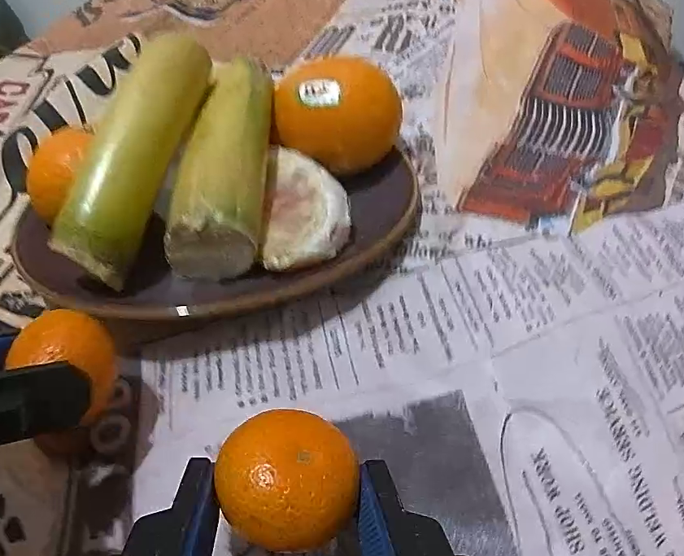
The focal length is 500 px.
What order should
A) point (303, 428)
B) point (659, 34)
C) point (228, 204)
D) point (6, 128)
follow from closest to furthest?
1. point (303, 428)
2. point (228, 204)
3. point (6, 128)
4. point (659, 34)

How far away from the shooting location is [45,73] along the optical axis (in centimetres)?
39.9

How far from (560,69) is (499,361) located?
24.3cm

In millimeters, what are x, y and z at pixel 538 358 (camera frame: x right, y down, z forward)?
(70, 26, 167)

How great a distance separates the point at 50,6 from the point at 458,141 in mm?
1496

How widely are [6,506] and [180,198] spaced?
0.428 ft

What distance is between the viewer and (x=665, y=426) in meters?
0.143

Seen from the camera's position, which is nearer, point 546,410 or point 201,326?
point 546,410

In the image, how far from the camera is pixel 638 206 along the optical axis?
22.0 centimetres

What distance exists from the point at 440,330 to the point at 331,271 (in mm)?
45

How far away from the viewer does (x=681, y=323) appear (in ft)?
0.557

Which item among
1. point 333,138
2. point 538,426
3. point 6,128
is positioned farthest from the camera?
point 6,128

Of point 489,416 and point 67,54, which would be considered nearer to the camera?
point 489,416

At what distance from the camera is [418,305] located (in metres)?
0.189

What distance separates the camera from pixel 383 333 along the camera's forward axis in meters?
0.182

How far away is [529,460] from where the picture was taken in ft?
0.471

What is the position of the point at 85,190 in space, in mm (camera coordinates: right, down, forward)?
(-94, -35, 169)

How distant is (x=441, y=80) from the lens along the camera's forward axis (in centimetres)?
31.0

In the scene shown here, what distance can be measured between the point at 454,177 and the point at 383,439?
0.473 ft

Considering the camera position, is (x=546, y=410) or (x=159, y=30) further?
(x=159, y=30)

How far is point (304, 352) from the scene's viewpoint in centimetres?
17.7

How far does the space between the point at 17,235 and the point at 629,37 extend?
46.8 centimetres

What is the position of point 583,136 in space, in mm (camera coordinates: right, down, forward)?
(145, -88, 269)
